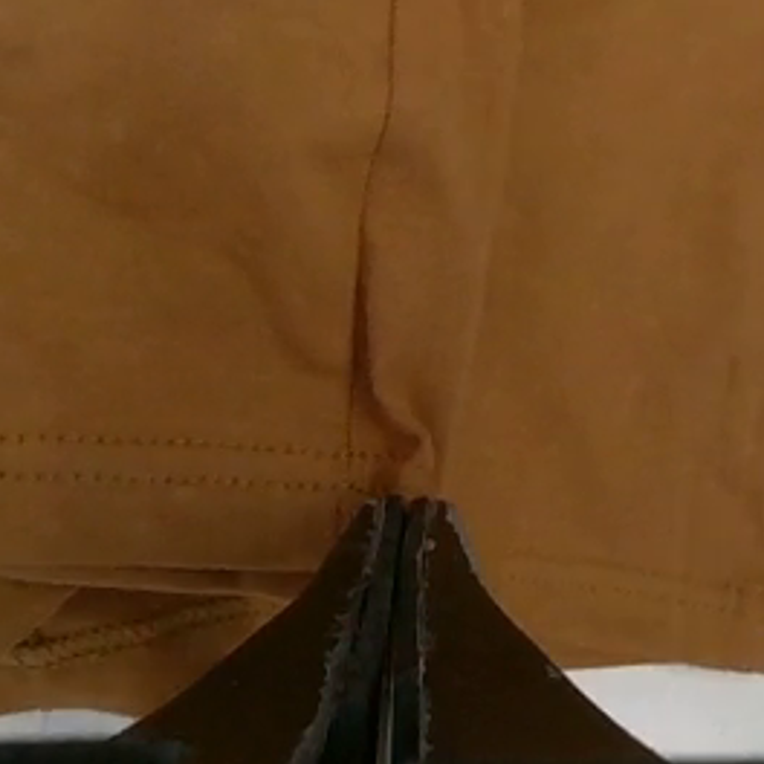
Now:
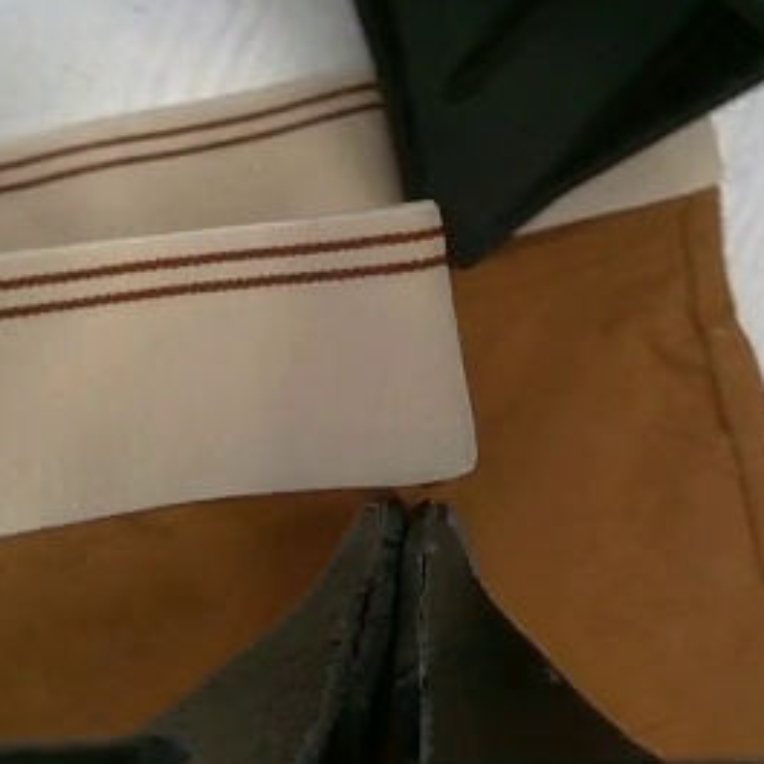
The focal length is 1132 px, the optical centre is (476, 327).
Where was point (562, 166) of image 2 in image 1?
moved
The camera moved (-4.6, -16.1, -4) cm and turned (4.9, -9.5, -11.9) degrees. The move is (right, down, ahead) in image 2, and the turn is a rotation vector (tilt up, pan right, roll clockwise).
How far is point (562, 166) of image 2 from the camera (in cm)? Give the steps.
Match in image 1: it moved, so can't triangulate
Estimated depth ≈ 16.9 cm
